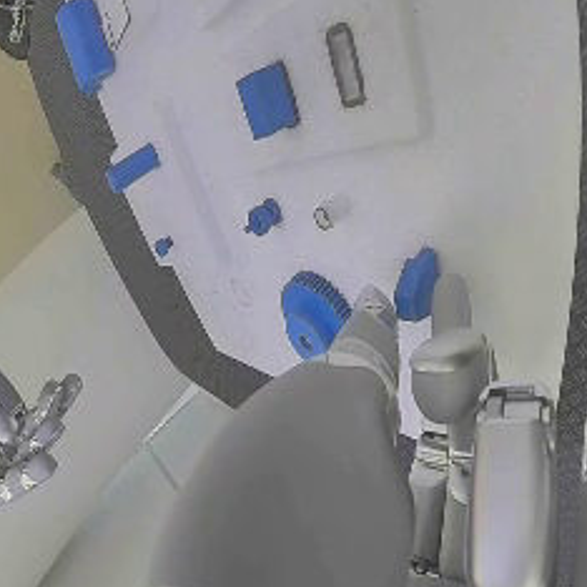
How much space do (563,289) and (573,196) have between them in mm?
31

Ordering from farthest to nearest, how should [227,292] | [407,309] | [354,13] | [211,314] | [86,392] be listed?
[86,392]
[211,314]
[227,292]
[407,309]
[354,13]

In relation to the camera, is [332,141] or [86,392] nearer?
[332,141]

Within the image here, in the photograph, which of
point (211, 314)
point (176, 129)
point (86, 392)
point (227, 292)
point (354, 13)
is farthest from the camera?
point (86, 392)

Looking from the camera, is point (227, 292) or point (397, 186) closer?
point (397, 186)

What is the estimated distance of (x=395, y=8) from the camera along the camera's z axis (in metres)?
0.097

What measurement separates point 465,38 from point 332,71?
50 millimetres

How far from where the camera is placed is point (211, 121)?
0.653 ft

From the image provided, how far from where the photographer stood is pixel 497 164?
3.92 inches

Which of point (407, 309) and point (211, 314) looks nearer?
point (407, 309)

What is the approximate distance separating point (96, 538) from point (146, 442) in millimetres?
468

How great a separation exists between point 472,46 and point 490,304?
0.082 meters

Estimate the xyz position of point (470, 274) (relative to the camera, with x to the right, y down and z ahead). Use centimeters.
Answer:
(7.1, -0.8, 12.8)

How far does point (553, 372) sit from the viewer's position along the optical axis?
0.115 meters

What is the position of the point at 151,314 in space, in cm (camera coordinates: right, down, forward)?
(-25.6, 2.3, 60.6)

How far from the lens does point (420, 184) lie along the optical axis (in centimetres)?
12.7

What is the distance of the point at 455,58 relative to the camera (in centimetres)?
9.4

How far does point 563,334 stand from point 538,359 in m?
0.018

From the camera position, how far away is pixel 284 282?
9.42 inches

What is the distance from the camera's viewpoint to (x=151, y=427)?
166.6cm

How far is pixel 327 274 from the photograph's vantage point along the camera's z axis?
200 millimetres

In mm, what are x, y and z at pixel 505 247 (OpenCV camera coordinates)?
(77, -17, 111)

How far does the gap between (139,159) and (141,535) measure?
1524 mm
